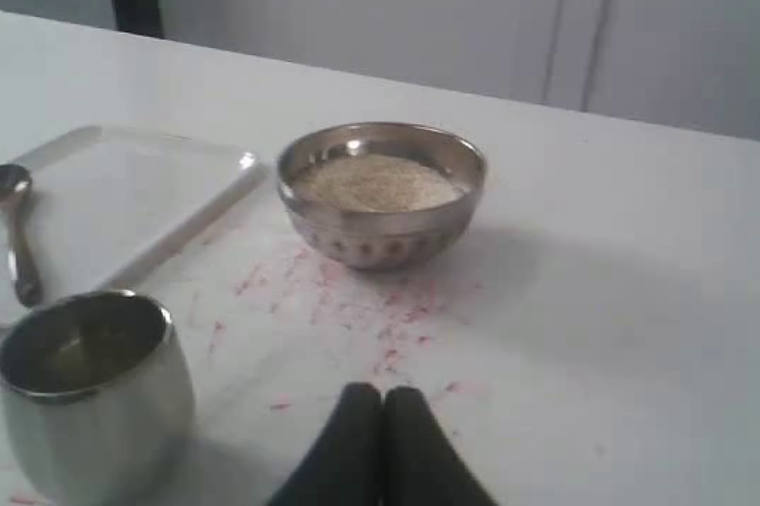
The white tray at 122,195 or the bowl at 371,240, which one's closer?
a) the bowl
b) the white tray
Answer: a)
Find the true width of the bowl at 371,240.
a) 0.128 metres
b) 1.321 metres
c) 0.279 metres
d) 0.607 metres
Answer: a)
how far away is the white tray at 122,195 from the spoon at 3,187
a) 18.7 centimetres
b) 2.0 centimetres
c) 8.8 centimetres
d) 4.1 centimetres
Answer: c)
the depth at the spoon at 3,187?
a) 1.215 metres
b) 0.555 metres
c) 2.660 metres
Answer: b)
